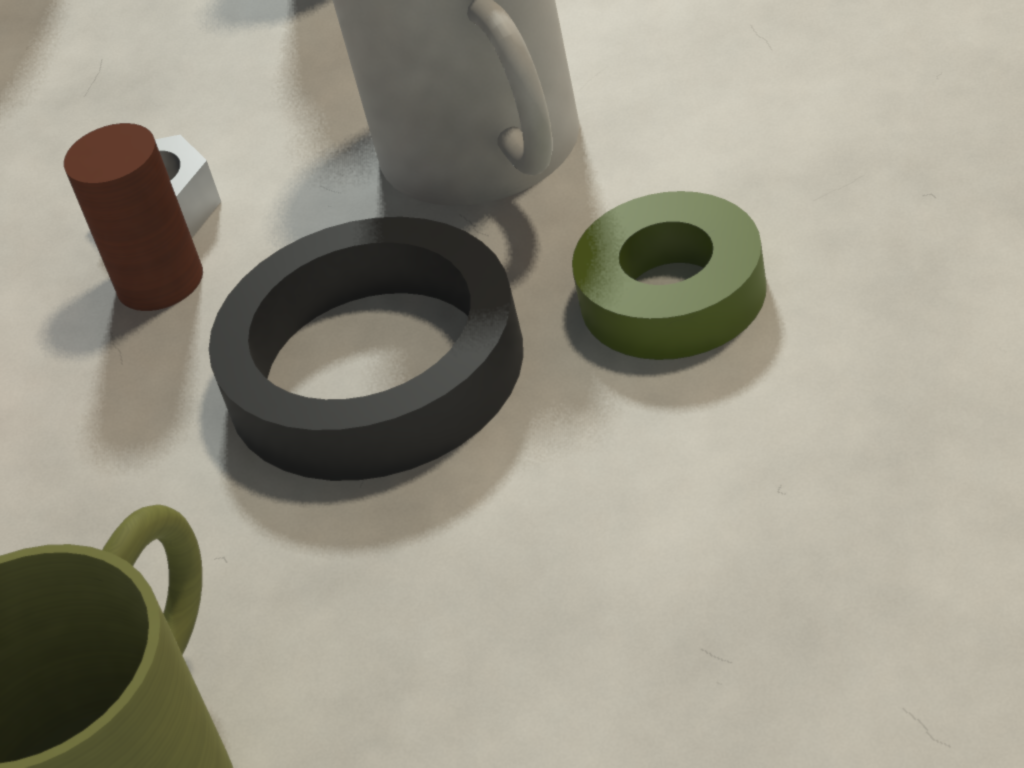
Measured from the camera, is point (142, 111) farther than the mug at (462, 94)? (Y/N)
Y
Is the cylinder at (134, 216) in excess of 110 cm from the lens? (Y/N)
N
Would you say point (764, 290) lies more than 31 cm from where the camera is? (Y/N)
Y
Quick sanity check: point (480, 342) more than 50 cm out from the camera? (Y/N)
Y
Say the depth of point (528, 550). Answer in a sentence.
Point (528, 550) lies at roughly 65.3 cm from the camera.
